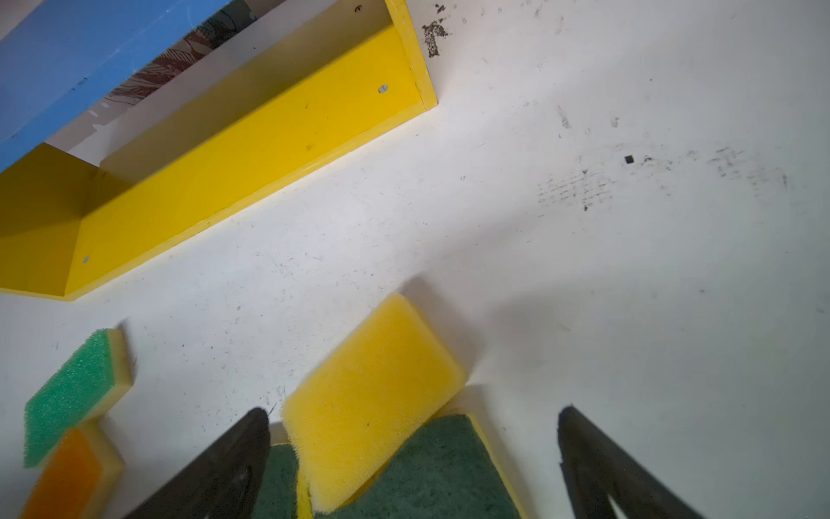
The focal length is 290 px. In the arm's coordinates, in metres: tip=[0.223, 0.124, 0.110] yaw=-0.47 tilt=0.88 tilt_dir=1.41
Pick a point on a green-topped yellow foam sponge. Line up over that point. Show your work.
Green-topped yellow foam sponge: at (90, 381)
Spot straight below the gripper: (468, 397)
Gap right in the picture ~ -0.360 m
Gap up in the picture ~ 0.008 m
Picture right, in the arm's axes = (cos(yaw), sin(yaw)) = (cos(-0.47), sin(-0.47)) = (0.892, -0.453)
Picture up, in the arm's axes = (-sin(yaw), cos(yaw)) = (0.453, 0.892)
Move = gap right * picture right + gap up * picture up = -0.360 * (0.892, -0.453) + 0.008 * (0.453, 0.892) = (-0.317, 0.170) m
New position = tip + move = (0.223, 0.124) + (-0.317, 0.170) = (-0.094, 0.294) m
Length of the move = sqrt((-0.317)**2 + 0.170**2) = 0.360 m
Lined up before moving (within 0.02 m)? 0.360 >= 0.02, so no
